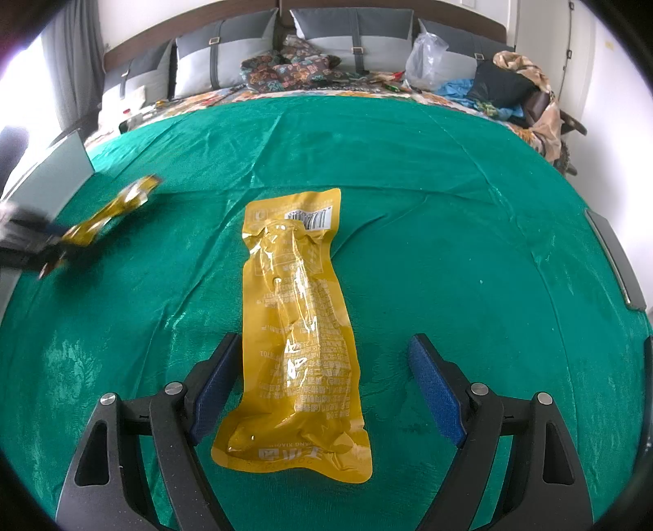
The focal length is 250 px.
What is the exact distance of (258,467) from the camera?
7.4cm

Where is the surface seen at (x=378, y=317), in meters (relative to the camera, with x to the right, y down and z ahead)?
(0.030, 0.025, 0.133)

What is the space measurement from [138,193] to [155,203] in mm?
24

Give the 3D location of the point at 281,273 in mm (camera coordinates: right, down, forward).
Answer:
(-21, 1, 128)

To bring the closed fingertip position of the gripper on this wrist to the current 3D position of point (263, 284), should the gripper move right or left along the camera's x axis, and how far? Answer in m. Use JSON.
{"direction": "left", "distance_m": 0.032}

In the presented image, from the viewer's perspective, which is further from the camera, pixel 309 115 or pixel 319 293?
pixel 309 115

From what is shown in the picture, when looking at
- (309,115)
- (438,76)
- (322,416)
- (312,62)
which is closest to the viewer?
(322,416)

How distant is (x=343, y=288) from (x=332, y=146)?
18.9 cm

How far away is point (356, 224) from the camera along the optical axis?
177 mm

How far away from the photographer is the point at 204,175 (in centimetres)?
23.3

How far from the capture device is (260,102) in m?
0.408

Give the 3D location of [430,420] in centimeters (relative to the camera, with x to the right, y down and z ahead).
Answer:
(5.1, 7.1, 9.7)

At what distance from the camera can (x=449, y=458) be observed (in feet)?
0.273

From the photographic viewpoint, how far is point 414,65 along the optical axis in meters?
0.824

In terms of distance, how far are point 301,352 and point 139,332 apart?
110 millimetres

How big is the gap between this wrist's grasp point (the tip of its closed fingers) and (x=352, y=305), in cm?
2.4

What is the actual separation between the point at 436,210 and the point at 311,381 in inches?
6.57

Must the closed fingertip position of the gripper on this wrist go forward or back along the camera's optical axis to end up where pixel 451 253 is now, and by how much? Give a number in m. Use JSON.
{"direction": "forward", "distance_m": 0.031}

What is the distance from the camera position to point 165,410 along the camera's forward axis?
5.6cm

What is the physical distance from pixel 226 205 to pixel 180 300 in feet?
0.307

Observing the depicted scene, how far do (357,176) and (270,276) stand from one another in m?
0.138

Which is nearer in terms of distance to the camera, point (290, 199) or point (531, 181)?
point (290, 199)

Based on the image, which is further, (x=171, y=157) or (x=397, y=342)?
(x=171, y=157)

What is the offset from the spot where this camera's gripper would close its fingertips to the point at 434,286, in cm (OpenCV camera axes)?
(6.7, -2.7, 1.5)

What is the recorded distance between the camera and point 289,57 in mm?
859

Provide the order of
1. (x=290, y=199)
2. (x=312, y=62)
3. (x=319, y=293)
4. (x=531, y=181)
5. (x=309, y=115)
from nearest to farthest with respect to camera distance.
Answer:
1. (x=319, y=293)
2. (x=290, y=199)
3. (x=531, y=181)
4. (x=309, y=115)
5. (x=312, y=62)

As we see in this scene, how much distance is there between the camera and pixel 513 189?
0.222 metres
